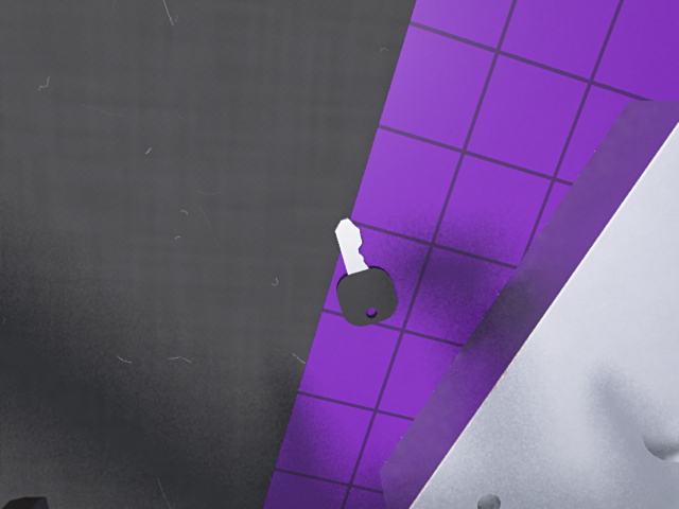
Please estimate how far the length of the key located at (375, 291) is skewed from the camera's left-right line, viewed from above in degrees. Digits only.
74
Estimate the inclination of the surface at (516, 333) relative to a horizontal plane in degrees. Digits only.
90
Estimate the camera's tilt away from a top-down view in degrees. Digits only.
15
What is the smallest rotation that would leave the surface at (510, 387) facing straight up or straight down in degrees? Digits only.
0
